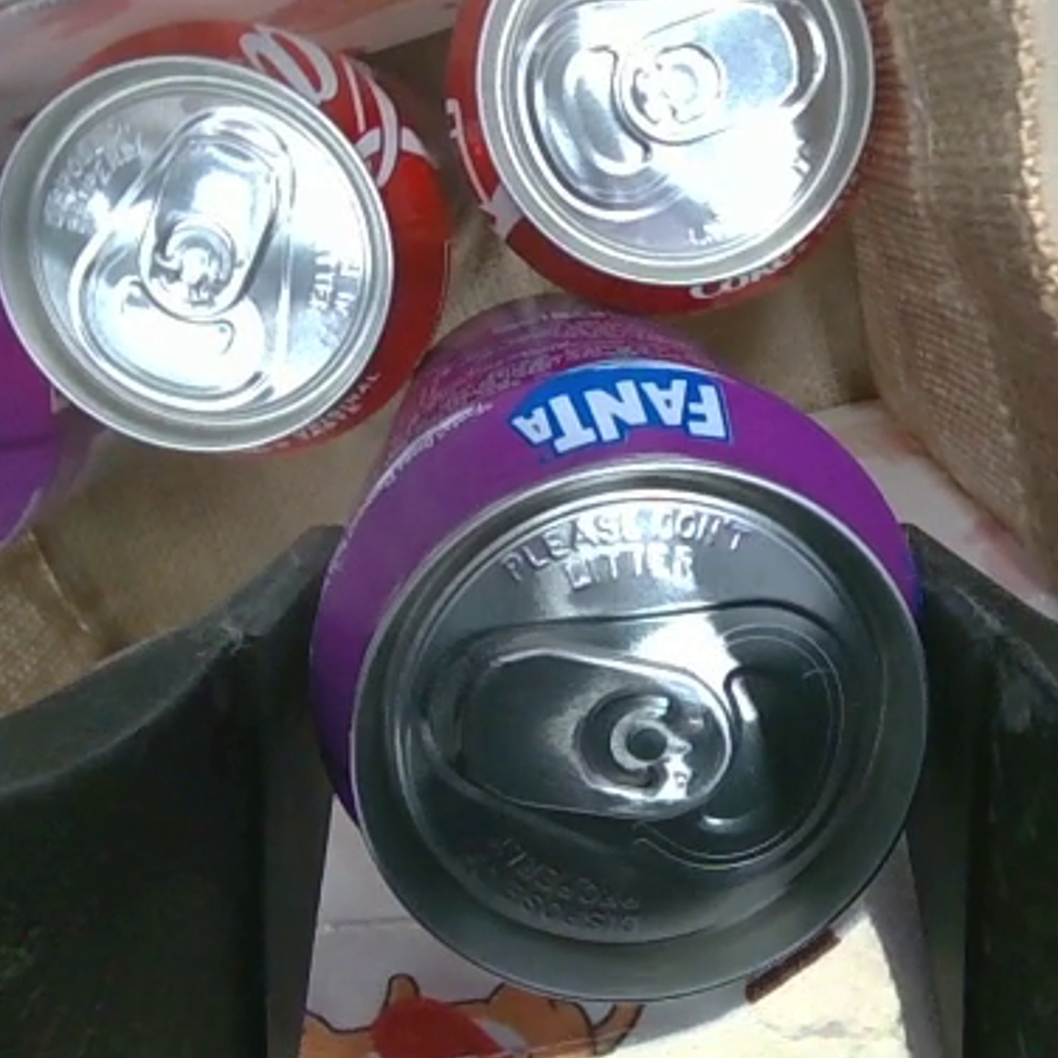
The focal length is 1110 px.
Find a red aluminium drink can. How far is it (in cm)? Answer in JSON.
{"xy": [659, 83], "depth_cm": 14.8}
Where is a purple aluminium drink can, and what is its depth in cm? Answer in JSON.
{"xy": [623, 668], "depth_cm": 9.8}
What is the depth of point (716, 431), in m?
0.103
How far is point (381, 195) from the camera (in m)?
0.152
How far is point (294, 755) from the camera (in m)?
0.106
